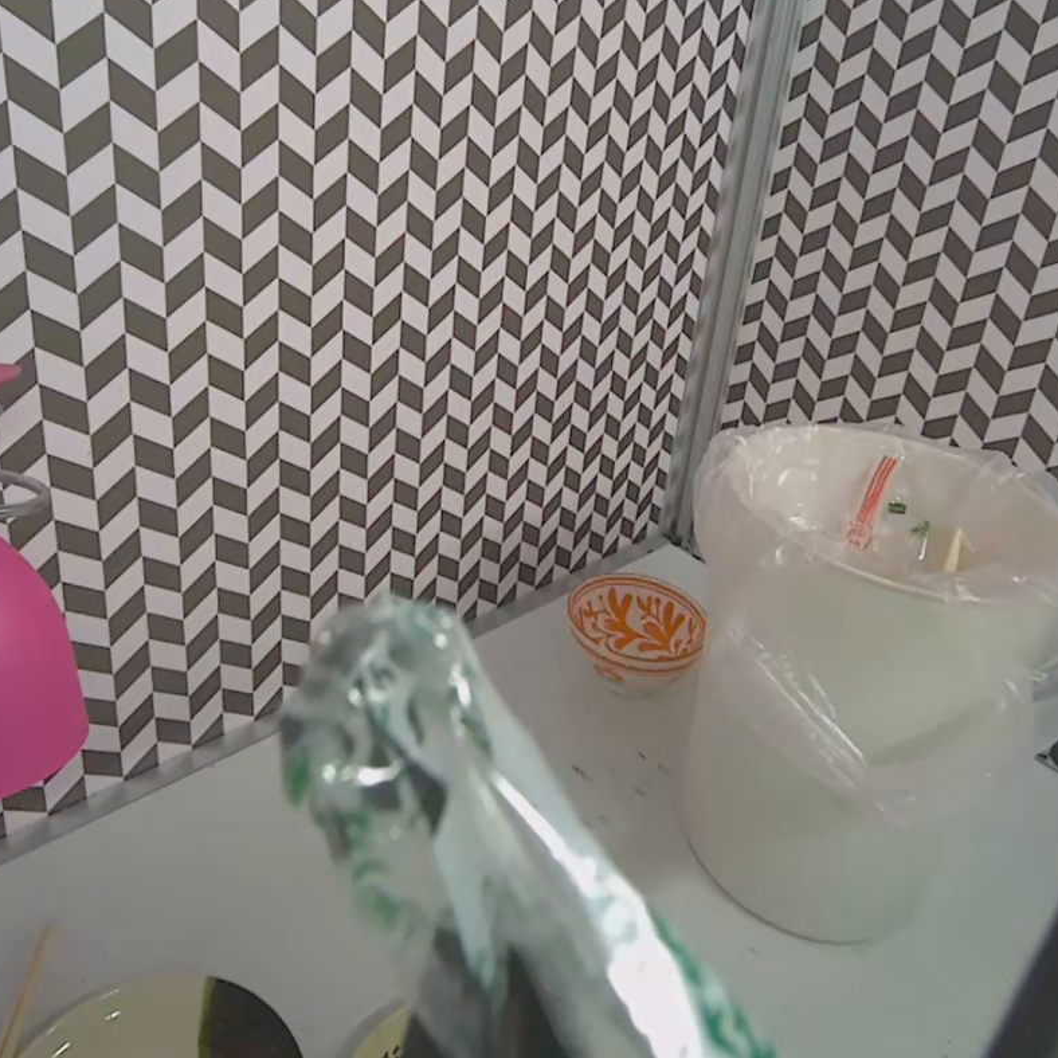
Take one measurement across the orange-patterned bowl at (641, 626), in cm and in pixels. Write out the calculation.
Actual size ~ 9.7 cm
Edge pixels: (607, 575), (673, 680)
Size in the image = sqrt((673 - 607)**2 + (680 - 575)**2) = 124 px
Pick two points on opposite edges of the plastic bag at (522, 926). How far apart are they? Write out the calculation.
Actual size ~ 1.8 cm
Edge pixels: (415, 1006), (610, 862)
Size in the image = sqrt((610 - 415)**2 + (1006 - 862)**2) = 242 px
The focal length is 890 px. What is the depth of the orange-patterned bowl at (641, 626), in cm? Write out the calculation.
Distance = focal length * actual size / size in the image = 890 * 9.7 / 124 = 69.6 cm
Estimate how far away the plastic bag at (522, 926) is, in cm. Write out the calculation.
Distance = focal length * actual size / size in the image = 890 * 1.8 / 242 = 6.6 cm
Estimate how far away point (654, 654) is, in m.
0.683
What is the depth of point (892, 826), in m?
0.454
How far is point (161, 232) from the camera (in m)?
0.496
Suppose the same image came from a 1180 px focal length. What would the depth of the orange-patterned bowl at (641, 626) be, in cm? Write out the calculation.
Distance = focal length * actual size / size in the image = 1180 * 9.7 / 124 = 92.3 cm
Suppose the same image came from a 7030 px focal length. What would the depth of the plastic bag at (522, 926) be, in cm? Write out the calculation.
Distance = focal length * actual size / size in the image = 7030 * 1.8 / 242 = 52.3 cm
